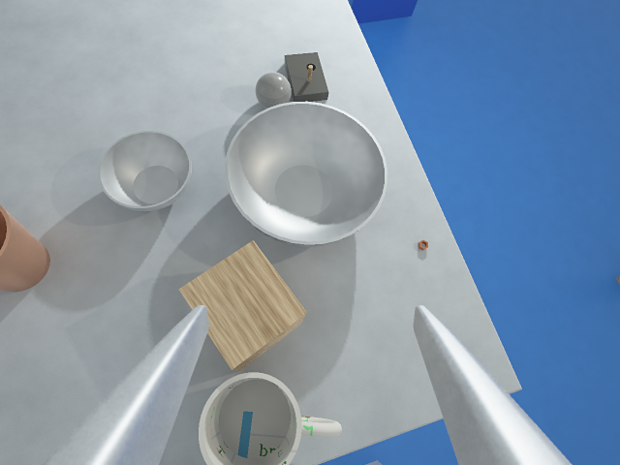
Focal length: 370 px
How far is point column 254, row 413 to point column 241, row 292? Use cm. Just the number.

11.7

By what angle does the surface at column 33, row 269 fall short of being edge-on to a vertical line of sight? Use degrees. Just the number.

8

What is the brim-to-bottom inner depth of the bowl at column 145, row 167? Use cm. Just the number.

3.5

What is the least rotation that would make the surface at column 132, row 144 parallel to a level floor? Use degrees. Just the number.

71

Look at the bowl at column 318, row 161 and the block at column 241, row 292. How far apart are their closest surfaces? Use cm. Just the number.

1.7

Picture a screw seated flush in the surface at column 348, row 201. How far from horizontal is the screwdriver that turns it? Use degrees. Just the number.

57

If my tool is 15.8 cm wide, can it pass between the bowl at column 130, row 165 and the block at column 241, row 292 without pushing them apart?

No.

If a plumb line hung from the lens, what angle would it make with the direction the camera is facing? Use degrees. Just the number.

22

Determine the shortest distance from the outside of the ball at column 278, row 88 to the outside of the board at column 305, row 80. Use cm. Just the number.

0.5

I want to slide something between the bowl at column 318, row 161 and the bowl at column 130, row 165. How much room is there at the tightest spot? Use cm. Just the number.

3.7

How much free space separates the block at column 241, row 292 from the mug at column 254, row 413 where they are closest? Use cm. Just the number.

0.5

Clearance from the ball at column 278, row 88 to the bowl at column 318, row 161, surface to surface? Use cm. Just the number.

3.0

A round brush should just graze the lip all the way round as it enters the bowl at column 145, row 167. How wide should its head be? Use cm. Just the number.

8.5

